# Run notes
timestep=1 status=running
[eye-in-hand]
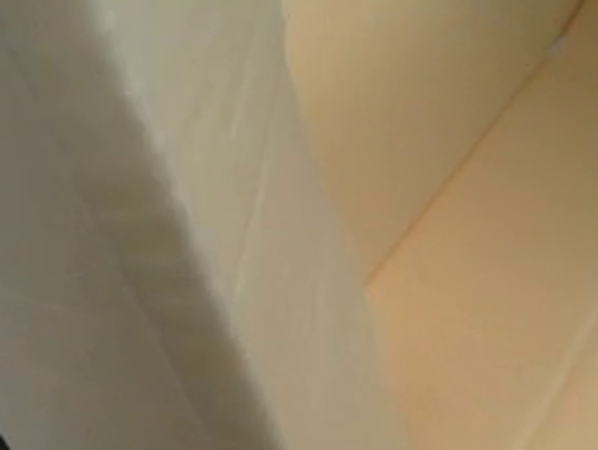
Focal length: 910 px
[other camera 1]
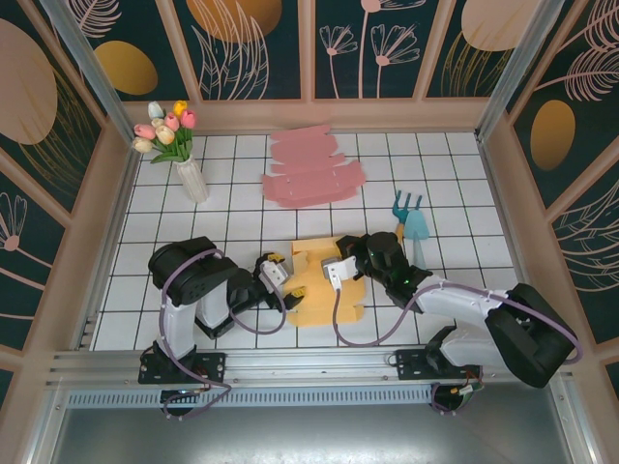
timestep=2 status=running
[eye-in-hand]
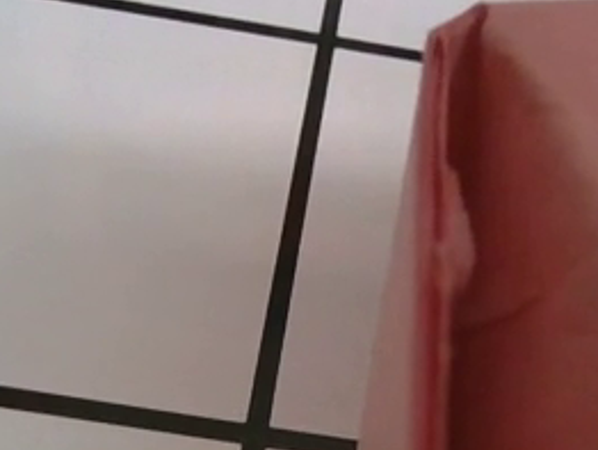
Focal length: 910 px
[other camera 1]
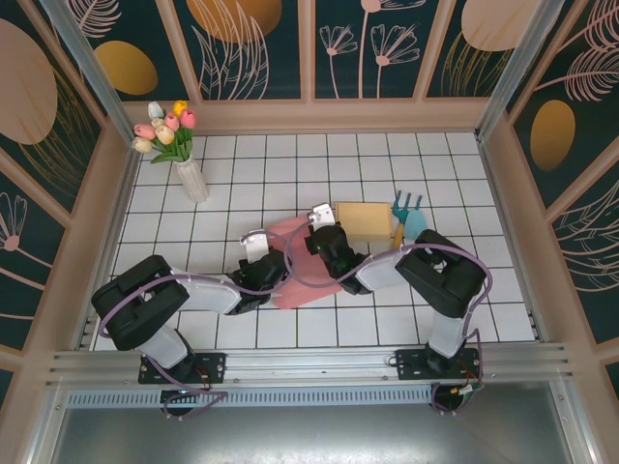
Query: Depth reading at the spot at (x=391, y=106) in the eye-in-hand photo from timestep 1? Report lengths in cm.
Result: 16.0 centimetres
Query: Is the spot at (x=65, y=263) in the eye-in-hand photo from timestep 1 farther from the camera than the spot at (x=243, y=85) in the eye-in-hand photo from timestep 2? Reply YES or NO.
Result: NO
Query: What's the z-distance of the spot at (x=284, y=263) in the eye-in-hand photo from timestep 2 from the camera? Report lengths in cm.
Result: 17.0 centimetres
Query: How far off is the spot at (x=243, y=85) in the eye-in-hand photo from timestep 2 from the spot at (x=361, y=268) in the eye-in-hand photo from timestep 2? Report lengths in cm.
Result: 5.3 centimetres
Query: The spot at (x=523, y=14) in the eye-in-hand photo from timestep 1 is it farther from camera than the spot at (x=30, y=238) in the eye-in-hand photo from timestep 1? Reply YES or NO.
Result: YES
